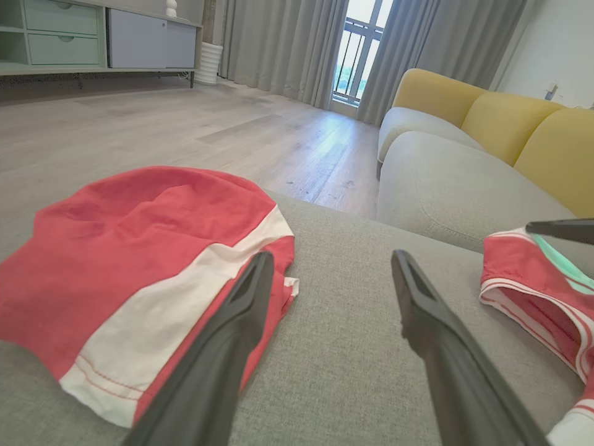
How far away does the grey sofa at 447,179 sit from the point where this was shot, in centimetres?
I'd say 75 cm.

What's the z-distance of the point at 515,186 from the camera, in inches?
Close to 35 in.

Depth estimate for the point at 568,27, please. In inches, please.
I'd estimate 71 in.

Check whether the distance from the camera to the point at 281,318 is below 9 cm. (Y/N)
N

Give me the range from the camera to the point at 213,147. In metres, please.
1.61 m or so.

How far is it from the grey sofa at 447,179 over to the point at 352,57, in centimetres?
approx 319 cm

